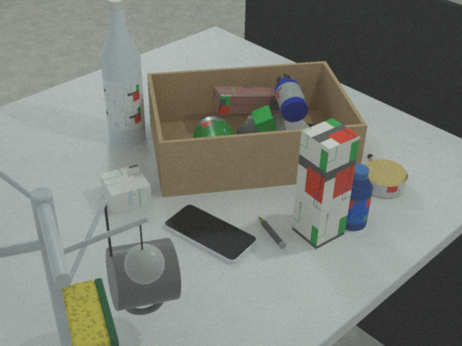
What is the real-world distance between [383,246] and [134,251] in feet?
1.834

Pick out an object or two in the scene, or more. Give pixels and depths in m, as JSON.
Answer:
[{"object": "bottle", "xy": [122, 82], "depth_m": 1.254}]

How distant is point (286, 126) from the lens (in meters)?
1.369

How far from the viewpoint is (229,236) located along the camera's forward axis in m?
1.120

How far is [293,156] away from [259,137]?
0.083 meters

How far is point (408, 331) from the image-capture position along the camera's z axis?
1.955m

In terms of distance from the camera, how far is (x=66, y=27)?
3.915 meters

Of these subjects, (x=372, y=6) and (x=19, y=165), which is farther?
(x=372, y=6)

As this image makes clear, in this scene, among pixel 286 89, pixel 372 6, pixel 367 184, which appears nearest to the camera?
pixel 367 184

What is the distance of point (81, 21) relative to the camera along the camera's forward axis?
3.994 metres

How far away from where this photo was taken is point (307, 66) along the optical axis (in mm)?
1400

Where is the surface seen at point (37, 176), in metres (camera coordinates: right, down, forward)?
(-0.370, 0.006, 1.260)

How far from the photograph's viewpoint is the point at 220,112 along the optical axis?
4.311 feet

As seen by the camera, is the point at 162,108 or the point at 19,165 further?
the point at 162,108

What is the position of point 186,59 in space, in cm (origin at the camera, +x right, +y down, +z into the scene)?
(-11.2, -28.7, 166.5)

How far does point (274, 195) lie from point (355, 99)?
0.418 m

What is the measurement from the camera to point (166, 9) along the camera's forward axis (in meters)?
4.161

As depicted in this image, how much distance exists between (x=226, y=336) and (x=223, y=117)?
1.966ft
